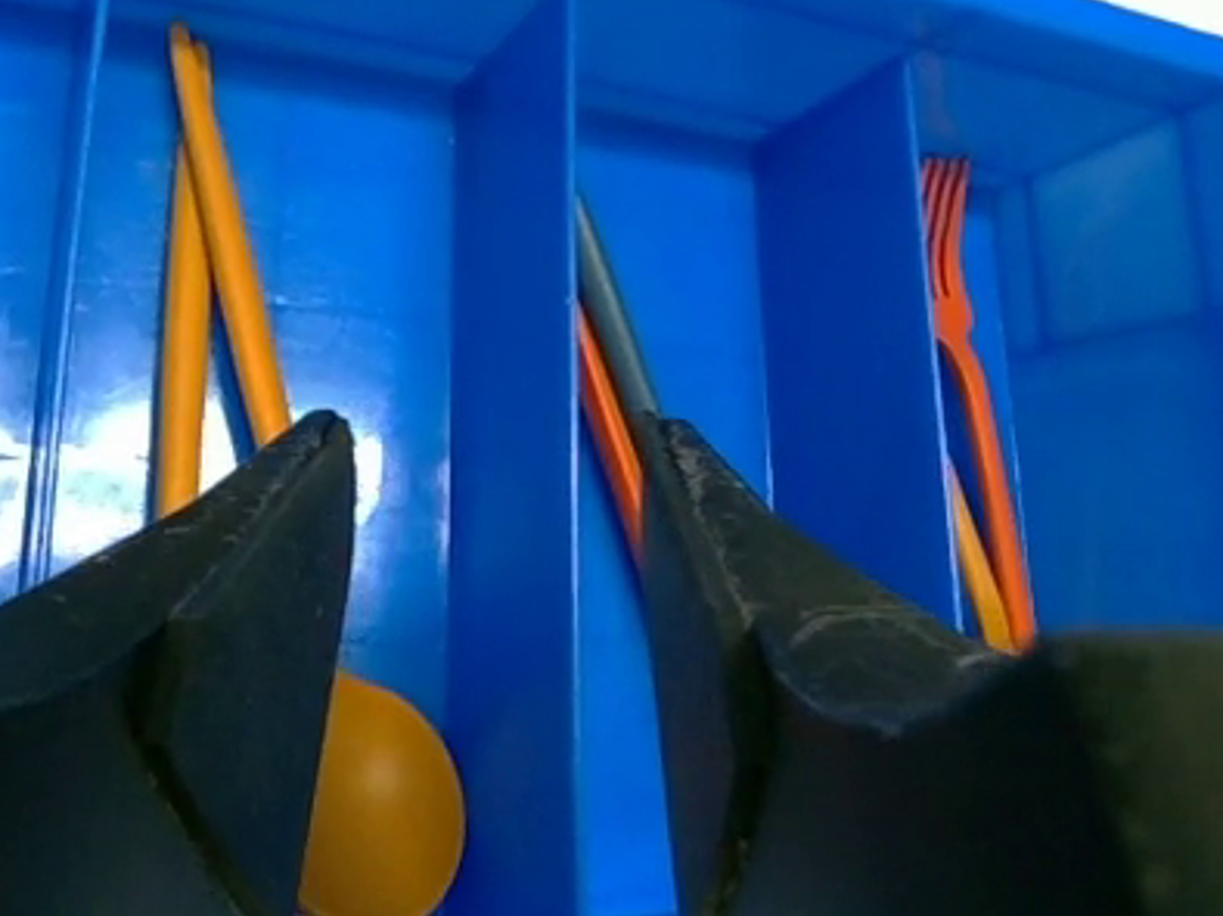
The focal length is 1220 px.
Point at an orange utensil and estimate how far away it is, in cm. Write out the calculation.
Location: (945, 178)
Endpoints: (939, 161), (1003, 603)
Size in the image = √((1003 - 939)² + (603 - 161)²) = 447 px
Actual size ≈ 11.2 cm
Distance = focal length · actual size / size in the image = 1220 · 11.2 / 447 = 30.6 cm
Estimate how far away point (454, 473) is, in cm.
25.4
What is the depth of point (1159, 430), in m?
0.281
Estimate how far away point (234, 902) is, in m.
0.106
